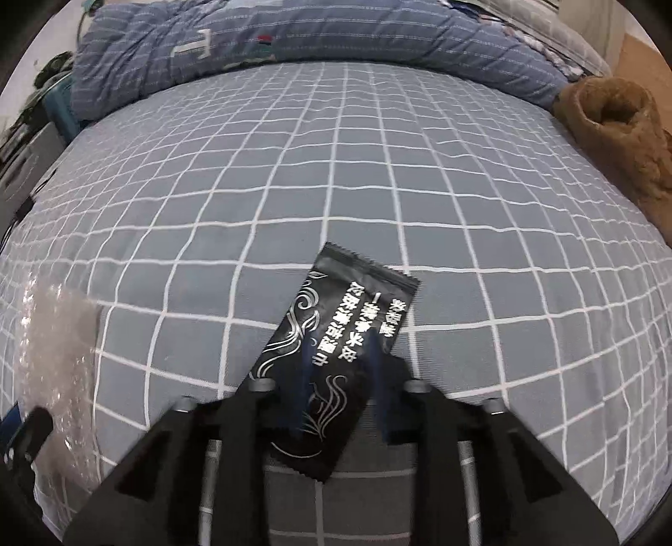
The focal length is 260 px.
From the viewpoint of this shot, is the spot at pixel (319, 474) under 2 inches away? Write 1 for yes and 0 for no. Answer: 0
Report the depth value at the spot at pixel (561, 270). In inches, please. Roughly is fine. Tell me briefly. Answer: It's roughly 6 inches from the lens.
If you measured straight from the spot at pixel (539, 345) to the spot at pixel (319, 474) with a ruler, what would you get in inches? Roughly is fine. Tell me briefly. Answer: Close to 6 inches.
Please tell me the depth of the spot at pixel (539, 345) as seen from the camera. In inches, please. Roughly is fine. Tell me briefly. Answer: About 5 inches from the camera.
Please give distance of the spot at pixel (561, 270) from the spot at pixel (225, 281). In inches, please. Roughly is fine. Tell me briefly. Answer: About 10 inches, straight-line.
Which of the spot at pixel (225, 401) and the spot at pixel (531, 424) is at the front, depth-wise? Tell me briefly. Answer: The spot at pixel (225, 401) is closest.
Tell me the distance from the viewpoint to the spot at pixel (205, 328). In inches, please. Roughly is fine. Tell me briefly. Answer: It's 5 inches away.
